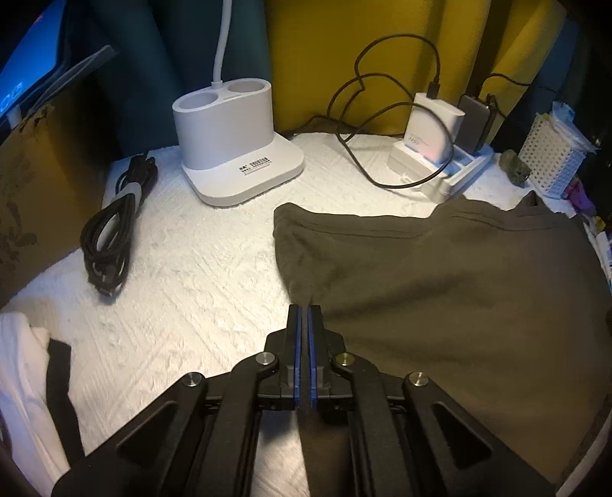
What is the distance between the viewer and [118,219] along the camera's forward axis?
0.136 meters

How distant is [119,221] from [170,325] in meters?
0.089

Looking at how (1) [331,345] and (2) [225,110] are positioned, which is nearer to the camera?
(1) [331,345]

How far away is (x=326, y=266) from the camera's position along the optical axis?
0.134m

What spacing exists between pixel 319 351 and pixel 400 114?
26.7 centimetres

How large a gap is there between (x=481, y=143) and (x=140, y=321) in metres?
0.368

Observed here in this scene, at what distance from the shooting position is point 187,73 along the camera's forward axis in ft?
0.478

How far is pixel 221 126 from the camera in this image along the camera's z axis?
159 millimetres

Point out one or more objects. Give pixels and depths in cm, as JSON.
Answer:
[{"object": "charger strip", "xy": [440, 153], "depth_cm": 17.3}, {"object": "white textured table cover", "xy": [184, 275], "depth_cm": 13.8}, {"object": "dark olive-brown garment", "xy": [440, 275], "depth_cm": 12.0}]

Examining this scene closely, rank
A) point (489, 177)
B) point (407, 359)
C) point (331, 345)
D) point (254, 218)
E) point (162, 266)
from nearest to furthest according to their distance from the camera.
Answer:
point (331, 345), point (407, 359), point (162, 266), point (254, 218), point (489, 177)

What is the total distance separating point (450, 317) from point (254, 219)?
0.146 m

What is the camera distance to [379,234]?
0.154 m

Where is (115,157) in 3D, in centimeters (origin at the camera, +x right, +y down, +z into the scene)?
(-23.6, -12.0, 20.4)

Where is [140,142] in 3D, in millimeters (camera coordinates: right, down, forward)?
(-185, -125, 195)

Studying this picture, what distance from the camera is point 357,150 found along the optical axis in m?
0.228

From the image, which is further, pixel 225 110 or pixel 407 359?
pixel 225 110

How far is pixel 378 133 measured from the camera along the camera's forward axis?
0.825ft

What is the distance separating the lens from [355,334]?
11.3 centimetres
